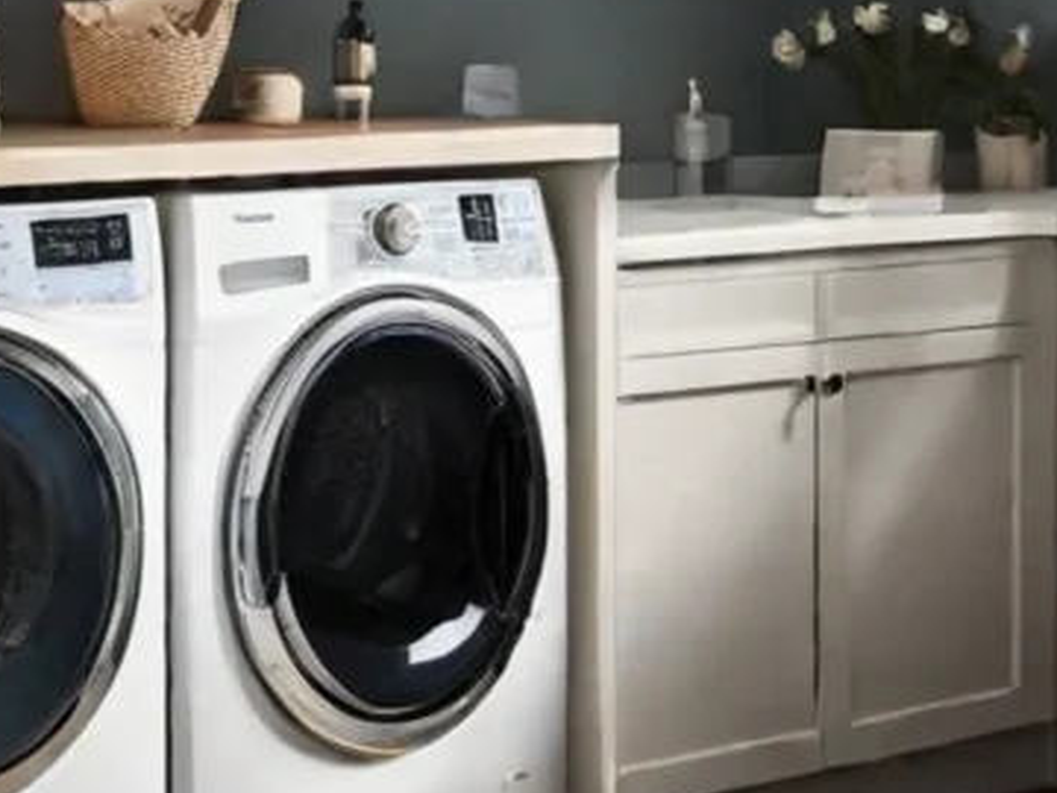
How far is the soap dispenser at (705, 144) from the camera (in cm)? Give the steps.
Opposite edges: (692, 78), (692, 197)
Actual size ≈ 19.0 cm
Apparent size = 197 - 78 = 119 px
Focal length ≈ 3260 px
Distance = focal length × actual size / apparent size = 3260 × 19.0 / 119 = 520.5 cm
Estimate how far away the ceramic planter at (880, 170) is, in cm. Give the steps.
Opposite edges: (820, 169), (942, 171)
Actual size ≈ 19.5 cm
Apparent size = √((942 - 820)² + (171 - 169)²) = 122 px
Distance = focal length × actual size / apparent size = 3260 × 19.5 / 122 = 521.1 cm
